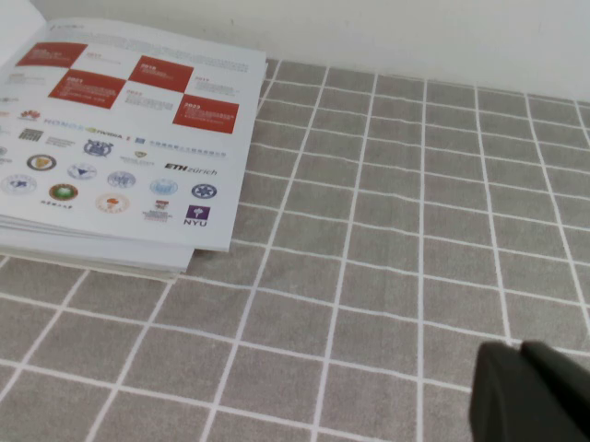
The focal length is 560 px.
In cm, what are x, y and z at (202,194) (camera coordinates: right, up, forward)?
(-6.0, 2.5, 36.6)

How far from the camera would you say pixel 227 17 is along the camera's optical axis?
53.5 cm

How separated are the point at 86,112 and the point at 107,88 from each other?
0.04 meters

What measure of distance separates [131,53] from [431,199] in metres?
0.29

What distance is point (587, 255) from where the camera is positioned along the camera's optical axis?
0.37 m

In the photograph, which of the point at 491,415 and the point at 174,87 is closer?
the point at 491,415

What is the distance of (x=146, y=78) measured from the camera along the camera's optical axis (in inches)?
18.25

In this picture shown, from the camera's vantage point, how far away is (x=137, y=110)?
0.43 meters

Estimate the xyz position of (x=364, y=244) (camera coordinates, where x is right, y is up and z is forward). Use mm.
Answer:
(45, -7, 356)

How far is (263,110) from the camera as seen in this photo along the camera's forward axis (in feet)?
1.55

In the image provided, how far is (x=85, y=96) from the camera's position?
0.43 meters

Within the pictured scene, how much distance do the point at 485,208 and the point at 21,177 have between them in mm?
310

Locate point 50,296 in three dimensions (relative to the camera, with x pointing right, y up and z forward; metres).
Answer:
(-0.128, -0.034, 0.298)

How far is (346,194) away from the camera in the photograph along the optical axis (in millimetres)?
394

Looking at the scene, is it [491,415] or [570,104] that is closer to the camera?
[491,415]

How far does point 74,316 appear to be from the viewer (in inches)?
11.40

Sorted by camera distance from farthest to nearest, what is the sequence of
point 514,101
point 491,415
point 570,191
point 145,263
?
point 514,101, point 570,191, point 145,263, point 491,415

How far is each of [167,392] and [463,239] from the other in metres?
0.21

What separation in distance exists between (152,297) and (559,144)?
364 mm

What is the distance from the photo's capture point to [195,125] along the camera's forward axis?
1.401 ft

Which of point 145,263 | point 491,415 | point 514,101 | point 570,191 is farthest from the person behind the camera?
point 514,101

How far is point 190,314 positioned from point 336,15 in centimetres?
34.1

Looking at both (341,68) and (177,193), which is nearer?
(177,193)
